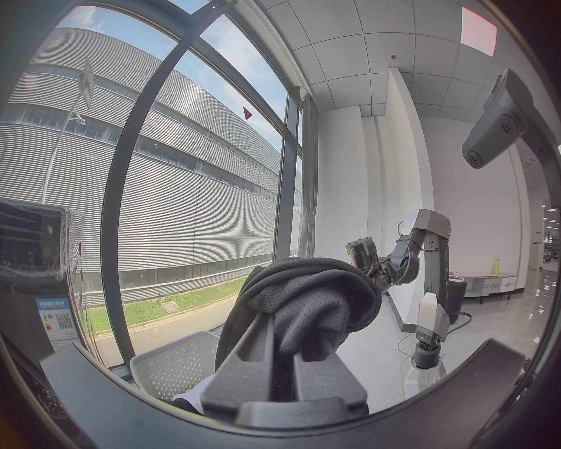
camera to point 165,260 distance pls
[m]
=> Roughly 0.69 m
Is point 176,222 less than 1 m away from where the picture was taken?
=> Yep
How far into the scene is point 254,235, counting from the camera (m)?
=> Roughly 1.39 m
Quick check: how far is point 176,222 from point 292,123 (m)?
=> Roughly 1.85 m
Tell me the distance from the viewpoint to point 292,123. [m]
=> Roughly 1.80 m
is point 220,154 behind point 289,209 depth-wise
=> Nope
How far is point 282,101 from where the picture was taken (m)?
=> Roughly 1.77 m
